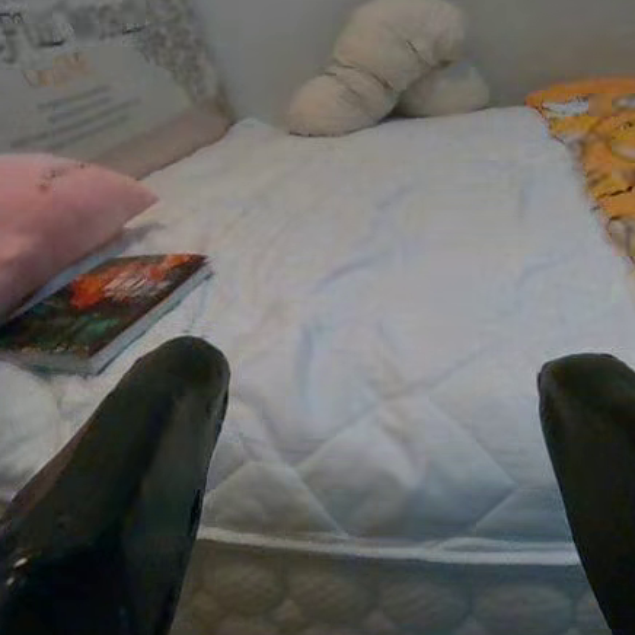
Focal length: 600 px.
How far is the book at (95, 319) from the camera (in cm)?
58.3
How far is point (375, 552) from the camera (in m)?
0.385
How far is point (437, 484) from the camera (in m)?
0.378
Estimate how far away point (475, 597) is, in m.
0.381
